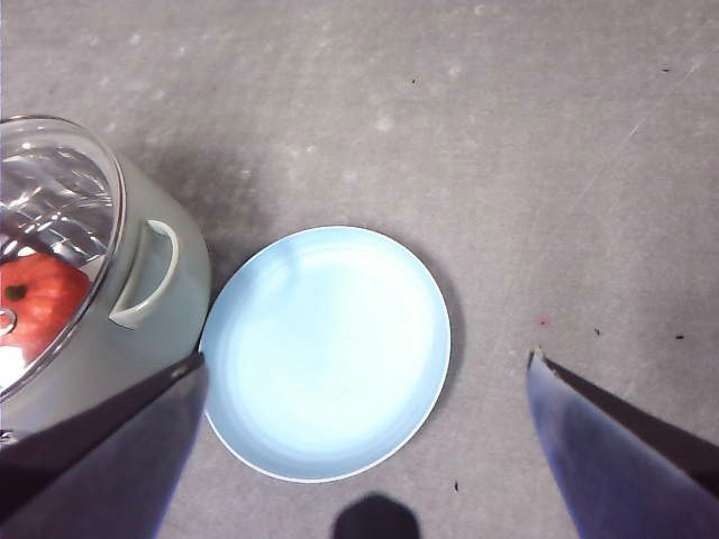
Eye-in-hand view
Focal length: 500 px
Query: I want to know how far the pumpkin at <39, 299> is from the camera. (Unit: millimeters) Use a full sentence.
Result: The depth of the pumpkin at <39, 299> is 360 mm.
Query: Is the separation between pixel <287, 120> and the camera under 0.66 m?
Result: yes
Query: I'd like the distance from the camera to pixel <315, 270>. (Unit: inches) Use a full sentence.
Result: Relative to the camera, pixel <315, 270> sits at a depth of 17.2 in.
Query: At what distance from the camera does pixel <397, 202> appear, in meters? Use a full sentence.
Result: From where the picture was taken, pixel <397, 202> is about 0.452 m away.
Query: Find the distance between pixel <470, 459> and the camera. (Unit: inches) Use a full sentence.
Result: From the lens, pixel <470, 459> is about 13.9 in away.
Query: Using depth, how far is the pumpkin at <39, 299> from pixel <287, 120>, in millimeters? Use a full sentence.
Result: The direct distance between the pumpkin at <39, 299> and pixel <287, 120> works out to 280 mm.
